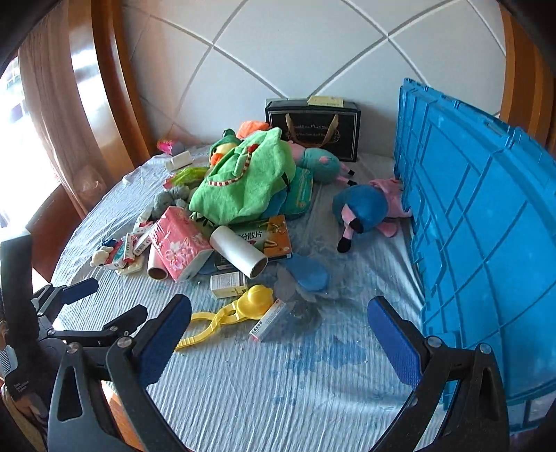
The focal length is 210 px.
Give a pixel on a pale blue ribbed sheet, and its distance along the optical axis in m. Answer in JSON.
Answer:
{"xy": [243, 393], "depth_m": 0.249}

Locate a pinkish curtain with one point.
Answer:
(38,104)

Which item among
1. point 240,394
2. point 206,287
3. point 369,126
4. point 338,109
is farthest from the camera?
point 369,126

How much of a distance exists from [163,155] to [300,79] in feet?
2.271

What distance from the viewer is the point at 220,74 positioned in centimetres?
61.0

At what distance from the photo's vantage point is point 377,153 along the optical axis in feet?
2.235

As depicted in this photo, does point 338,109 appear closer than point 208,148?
Yes

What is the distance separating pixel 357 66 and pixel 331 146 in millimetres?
310

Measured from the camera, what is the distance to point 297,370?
27.0 centimetres

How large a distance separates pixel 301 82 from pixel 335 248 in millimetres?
613

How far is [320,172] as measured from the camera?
1.724 feet

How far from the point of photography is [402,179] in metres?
0.395

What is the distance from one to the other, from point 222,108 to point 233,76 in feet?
0.461

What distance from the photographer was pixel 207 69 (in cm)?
58.9

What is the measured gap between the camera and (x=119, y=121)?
716 millimetres

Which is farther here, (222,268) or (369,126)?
(369,126)

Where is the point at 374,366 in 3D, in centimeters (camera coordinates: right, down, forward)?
(14.8, 19.9, 25.4)

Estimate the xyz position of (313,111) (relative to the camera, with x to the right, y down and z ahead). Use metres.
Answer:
(0.107, -0.361, 0.540)

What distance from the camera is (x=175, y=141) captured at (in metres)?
0.827
